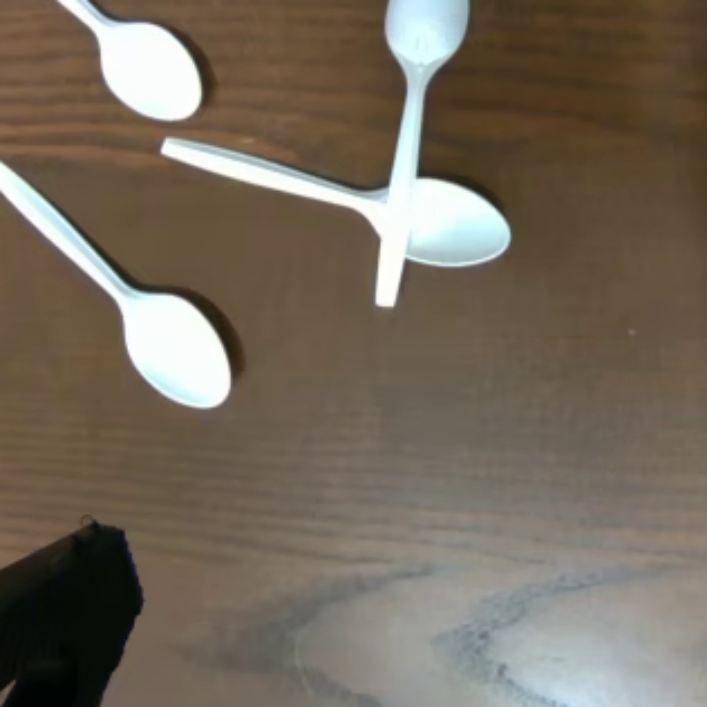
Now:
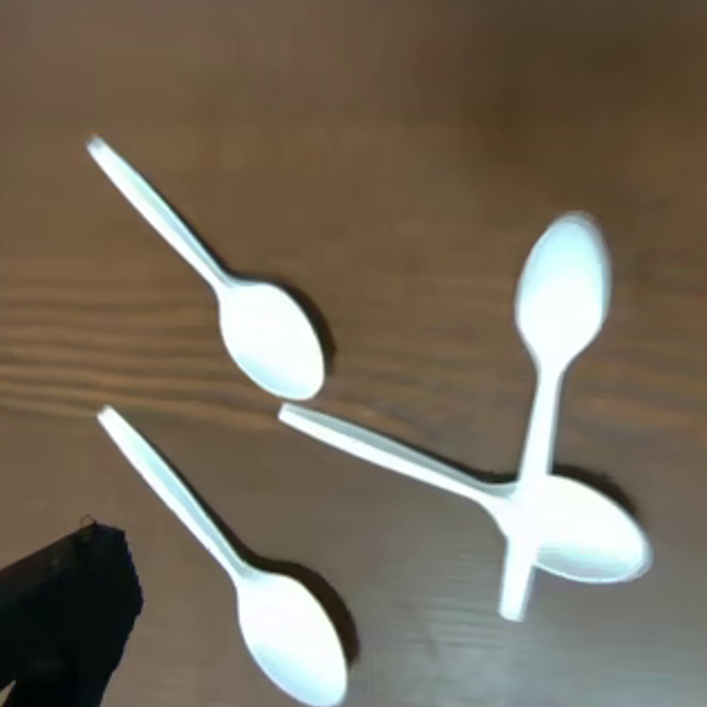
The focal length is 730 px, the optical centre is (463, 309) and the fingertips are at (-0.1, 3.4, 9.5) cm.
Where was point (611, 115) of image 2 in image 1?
out of view
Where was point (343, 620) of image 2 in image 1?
[226, 329]
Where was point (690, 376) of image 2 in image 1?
[548, 85]
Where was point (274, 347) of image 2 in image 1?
[154, 80]
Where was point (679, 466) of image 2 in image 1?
[540, 164]
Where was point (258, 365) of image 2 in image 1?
[140, 98]
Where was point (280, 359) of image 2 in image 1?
[159, 90]
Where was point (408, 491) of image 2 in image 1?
[288, 206]
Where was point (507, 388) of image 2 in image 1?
[380, 107]
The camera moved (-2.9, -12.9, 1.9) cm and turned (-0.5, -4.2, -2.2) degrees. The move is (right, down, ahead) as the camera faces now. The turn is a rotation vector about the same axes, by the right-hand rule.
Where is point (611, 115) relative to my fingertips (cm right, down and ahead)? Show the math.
In image 1: out of view, so can't triangulate
Estimated depth ≈ 31.5 cm
Right of the camera = (x - centre x) × depth / focal length = (611 - 463) × 31.5 / 730 = 6.4 cm
Down from the camera = (y - centre y) × depth / focal length = (115 - 309) × 31.5 / 730 = -8.4 cm
From the fingertips = (right, down, depth) - fingertips = (6.4, -8.4, 31.5) - (-0.1, 3.4, 9.5) = (6.5, -11.8, 22.0) cm
If I closed now, would that point be between the fingertips? no
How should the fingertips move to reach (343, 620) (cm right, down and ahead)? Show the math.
In image 1: (226, 329)
Lens distortion: small
With the camera's turn undone = (226, 329) rotated by (0.5, 4.2, 2.2) degrees = (283, 314)
Parallax in y = 314 - 620 = -306 px
Pixels from centre = 314 - 309 = 5 px
Depth = (focal length × move down - pixels from centre × move ahead) / parallax = (730 × (-12.9) - 5 × 1.9) / (-306) = (-9417 - 9.5) / (-306) = -9426.5 / (-306) = 30.8 cm
Right of the camera = (x - centre x) × depth / focal length = (343 - 463) × 30.8 / 730 = -5.1 cm
Down from the camera = (y - centre y) × depth / focal length = (620 - 309) × 30.8 / 730 = 13.1 cm
From the fingertips = (right, down, depth) - fingertips = (-5.1, 13.1, 30.8) - (-0.1, 3.4, 9.5) = (-5.0, 9.7, 21.3) cm
If I closed now, would that point be between the fingertips? no
